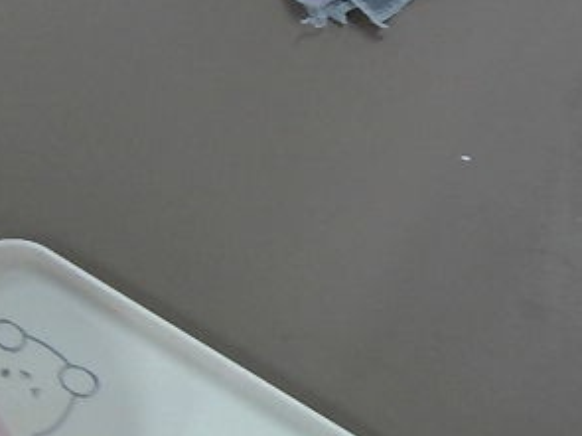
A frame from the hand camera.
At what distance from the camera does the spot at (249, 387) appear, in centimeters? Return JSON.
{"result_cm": 40}
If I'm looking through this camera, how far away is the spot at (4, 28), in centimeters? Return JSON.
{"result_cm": 51}
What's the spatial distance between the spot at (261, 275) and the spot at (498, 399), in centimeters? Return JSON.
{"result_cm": 12}
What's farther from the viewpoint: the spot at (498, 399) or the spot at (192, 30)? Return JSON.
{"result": "spot at (192, 30)"}
